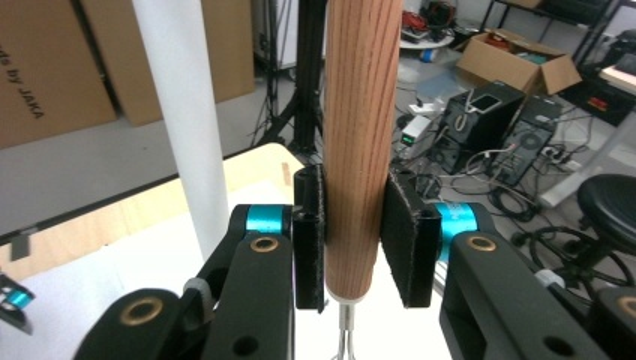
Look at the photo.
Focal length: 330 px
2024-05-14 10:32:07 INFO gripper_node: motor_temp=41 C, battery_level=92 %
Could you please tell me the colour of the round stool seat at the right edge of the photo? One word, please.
Black
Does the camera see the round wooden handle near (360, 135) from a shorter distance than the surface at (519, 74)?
Yes.
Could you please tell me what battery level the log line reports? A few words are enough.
92 %
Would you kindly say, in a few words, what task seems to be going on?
Gripping a utensil by its handle
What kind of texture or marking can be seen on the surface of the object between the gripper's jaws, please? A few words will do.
Lengthwise wood grain
